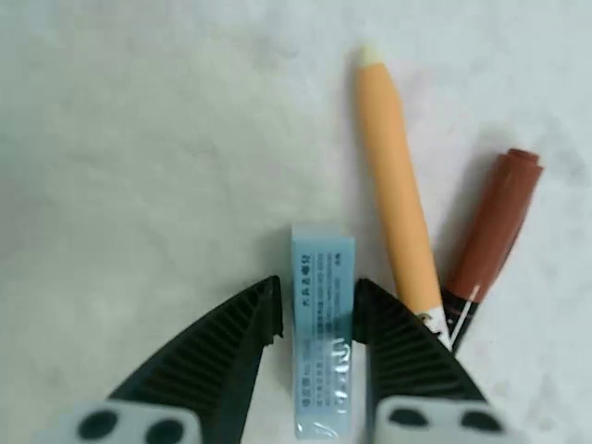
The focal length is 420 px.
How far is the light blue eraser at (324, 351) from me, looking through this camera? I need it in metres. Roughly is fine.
0.12
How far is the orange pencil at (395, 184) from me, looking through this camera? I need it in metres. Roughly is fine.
0.12
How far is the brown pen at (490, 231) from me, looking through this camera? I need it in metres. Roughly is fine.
0.13
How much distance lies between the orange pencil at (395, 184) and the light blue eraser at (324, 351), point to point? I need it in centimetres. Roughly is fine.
5
